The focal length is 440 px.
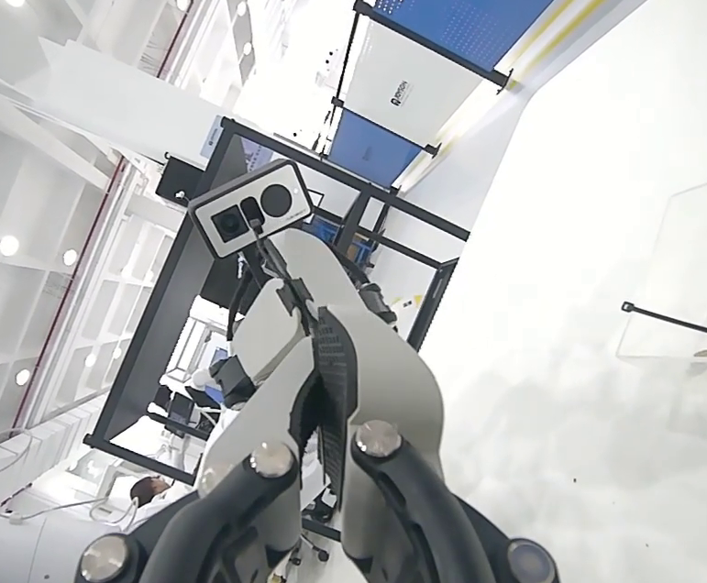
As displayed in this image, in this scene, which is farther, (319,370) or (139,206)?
(139,206)

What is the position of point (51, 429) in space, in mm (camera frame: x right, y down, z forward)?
(-3068, 1405, 4371)

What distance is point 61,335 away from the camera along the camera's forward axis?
13.836 feet

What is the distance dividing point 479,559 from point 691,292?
26.1cm

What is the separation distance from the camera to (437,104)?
7.708ft

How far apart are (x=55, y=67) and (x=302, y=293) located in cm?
336.0

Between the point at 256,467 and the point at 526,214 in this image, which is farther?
the point at 526,214

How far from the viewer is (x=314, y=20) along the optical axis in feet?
16.624

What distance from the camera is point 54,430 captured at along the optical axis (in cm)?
434.7

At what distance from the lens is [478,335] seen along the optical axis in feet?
1.589

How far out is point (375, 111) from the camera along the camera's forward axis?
2.562 m

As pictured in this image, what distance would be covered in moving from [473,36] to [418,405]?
225.2 cm

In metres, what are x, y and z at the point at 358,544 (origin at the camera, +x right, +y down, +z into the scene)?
(0.001, 0.050, 0.087)

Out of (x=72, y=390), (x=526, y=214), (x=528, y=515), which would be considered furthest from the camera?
(x=72, y=390)

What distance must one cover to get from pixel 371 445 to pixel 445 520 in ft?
0.058

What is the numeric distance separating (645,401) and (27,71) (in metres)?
3.360

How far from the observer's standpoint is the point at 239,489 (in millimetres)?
74

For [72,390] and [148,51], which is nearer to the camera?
[148,51]

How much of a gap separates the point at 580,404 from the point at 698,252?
4.61 inches

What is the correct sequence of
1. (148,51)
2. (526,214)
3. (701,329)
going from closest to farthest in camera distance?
(701,329) → (526,214) → (148,51)

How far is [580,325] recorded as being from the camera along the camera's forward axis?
33.5 cm

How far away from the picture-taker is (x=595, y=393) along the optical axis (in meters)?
0.294

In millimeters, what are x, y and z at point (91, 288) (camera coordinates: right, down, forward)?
(-2587, -24, 4301)
